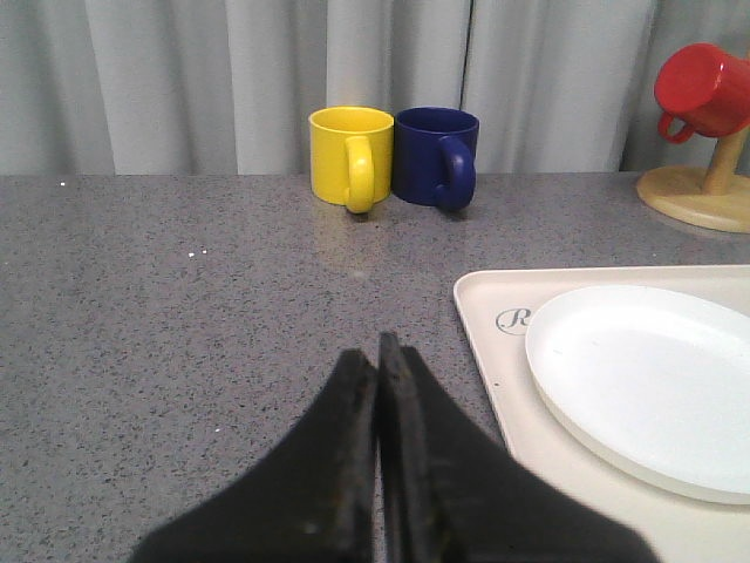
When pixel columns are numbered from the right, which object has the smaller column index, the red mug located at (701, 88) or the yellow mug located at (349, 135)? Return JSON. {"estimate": "the red mug"}
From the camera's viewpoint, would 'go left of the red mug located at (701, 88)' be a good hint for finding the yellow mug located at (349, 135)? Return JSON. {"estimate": "yes"}
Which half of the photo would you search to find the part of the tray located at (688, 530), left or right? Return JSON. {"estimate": "right"}
